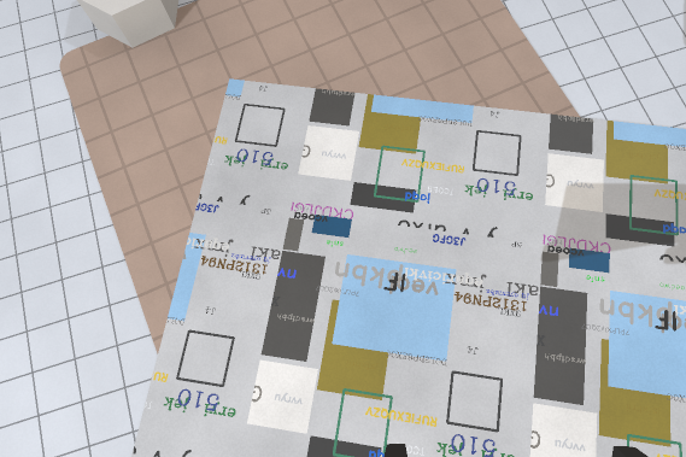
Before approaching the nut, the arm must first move 0.132 metres to the left and 0.119 metres up.
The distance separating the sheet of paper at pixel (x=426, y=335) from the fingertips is 0.096 metres.
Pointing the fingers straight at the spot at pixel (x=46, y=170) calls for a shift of 0.171 metres to the left and 0.050 metres up.
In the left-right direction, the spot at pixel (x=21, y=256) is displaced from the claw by 0.175 metres to the left.
